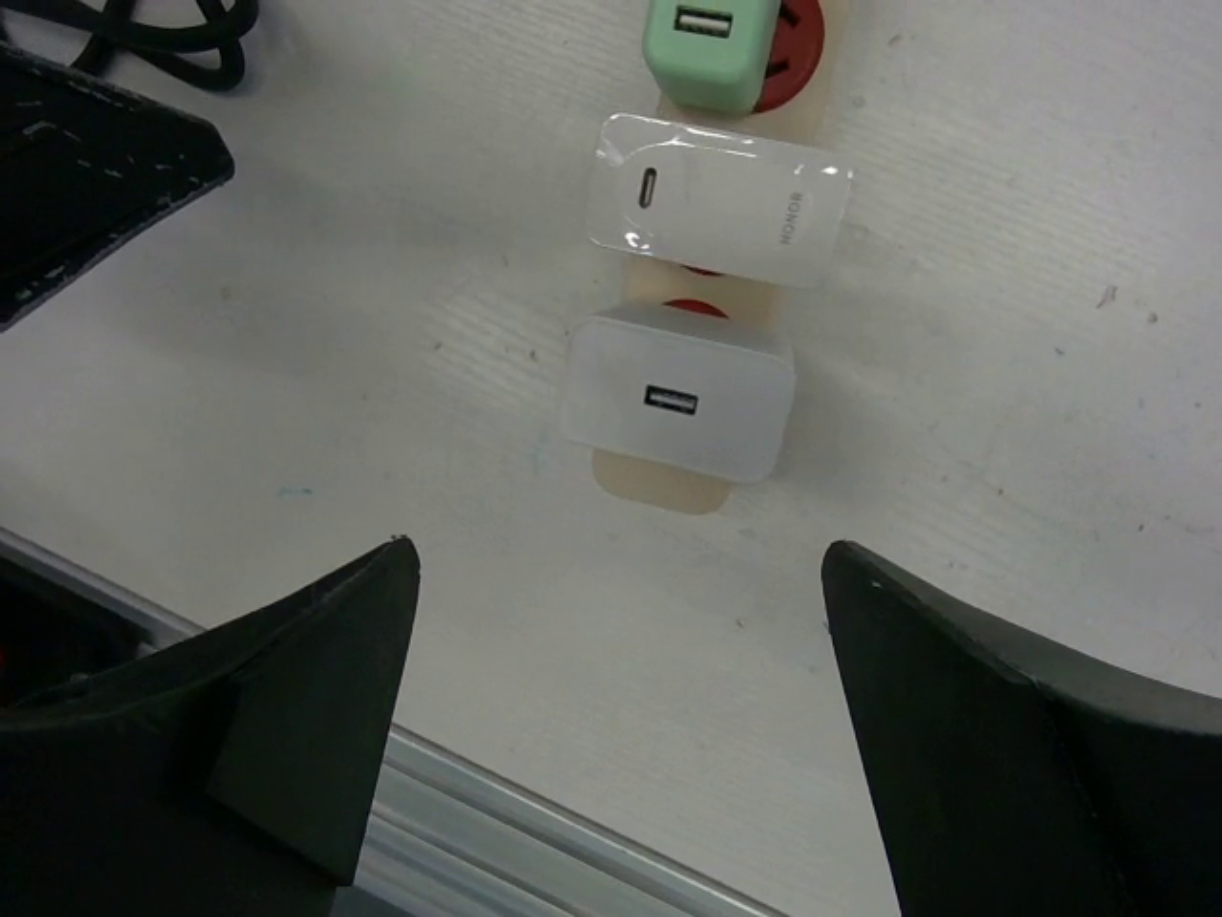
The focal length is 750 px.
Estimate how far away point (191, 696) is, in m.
0.08
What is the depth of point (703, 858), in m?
0.32
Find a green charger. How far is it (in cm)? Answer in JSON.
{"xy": [707, 46], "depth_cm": 16.3}
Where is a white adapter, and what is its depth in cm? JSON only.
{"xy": [707, 199], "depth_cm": 16.2}
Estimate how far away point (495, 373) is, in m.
0.27
